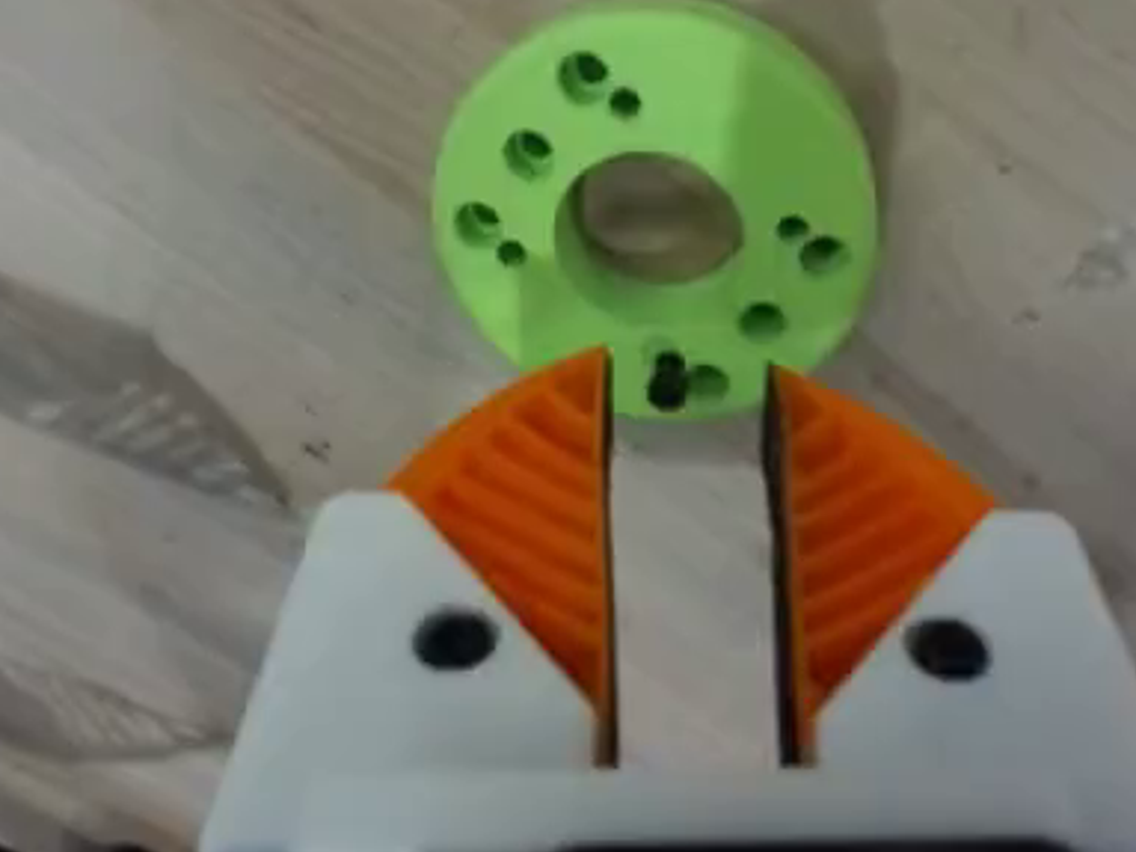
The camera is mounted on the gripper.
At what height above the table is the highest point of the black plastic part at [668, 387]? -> 2.2 cm.
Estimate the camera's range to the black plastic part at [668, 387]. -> 22.6 cm.
